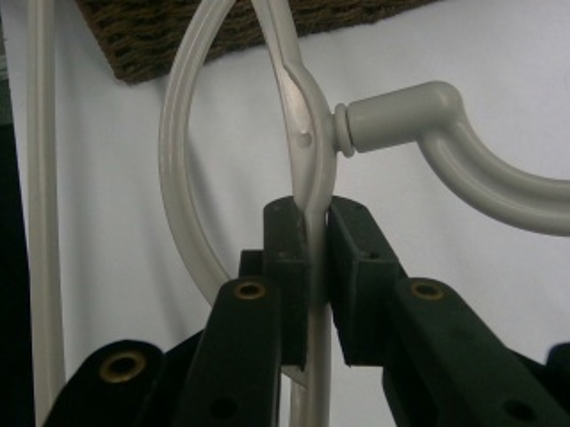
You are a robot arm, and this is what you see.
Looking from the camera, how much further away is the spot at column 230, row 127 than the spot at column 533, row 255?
0.035 m

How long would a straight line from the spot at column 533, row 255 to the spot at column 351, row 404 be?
0.130 m

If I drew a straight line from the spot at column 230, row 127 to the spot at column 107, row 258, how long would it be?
0.111 m

